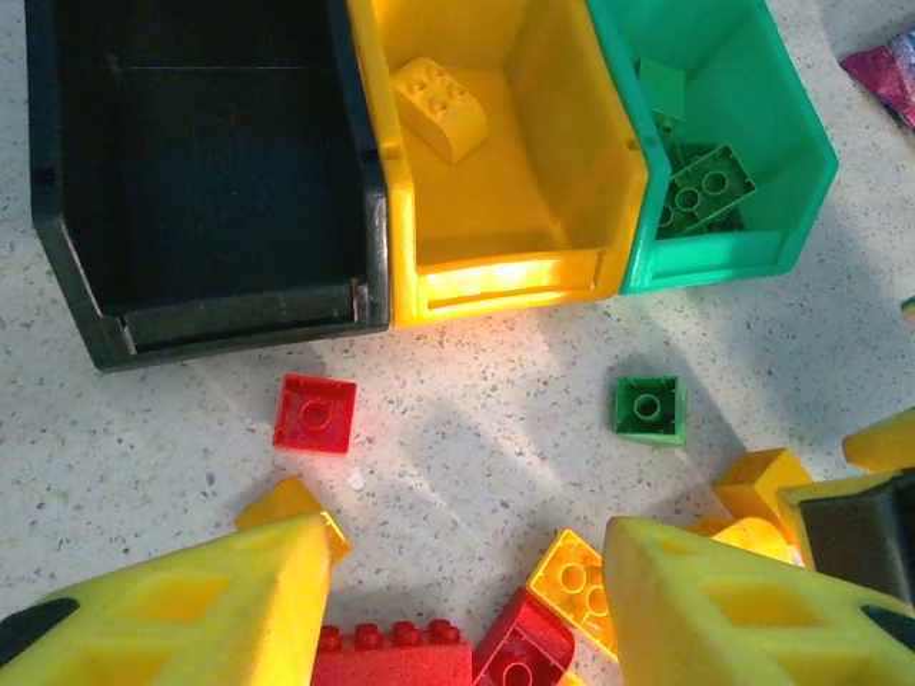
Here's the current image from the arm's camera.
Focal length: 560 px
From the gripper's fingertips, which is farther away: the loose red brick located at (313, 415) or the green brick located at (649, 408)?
green brick

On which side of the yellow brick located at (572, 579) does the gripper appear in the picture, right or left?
left

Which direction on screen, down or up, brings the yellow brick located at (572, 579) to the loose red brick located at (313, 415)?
up

